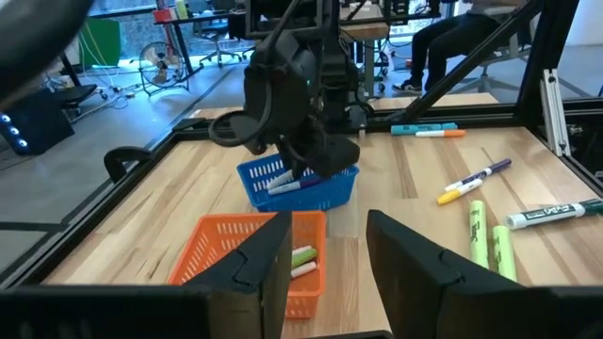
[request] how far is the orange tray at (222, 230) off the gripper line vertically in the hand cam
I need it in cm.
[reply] Should be 14.1 cm down.
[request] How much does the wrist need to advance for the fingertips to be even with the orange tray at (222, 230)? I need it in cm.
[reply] 23.4 cm.
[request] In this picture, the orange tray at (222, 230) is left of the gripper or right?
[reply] left
